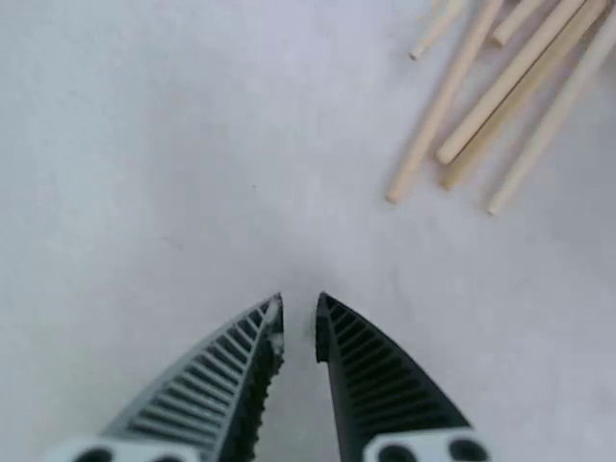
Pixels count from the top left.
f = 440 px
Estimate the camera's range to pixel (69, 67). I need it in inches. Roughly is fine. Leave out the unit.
7

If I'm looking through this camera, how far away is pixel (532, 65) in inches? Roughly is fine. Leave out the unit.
6

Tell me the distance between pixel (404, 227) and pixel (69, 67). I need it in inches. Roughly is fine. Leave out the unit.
6

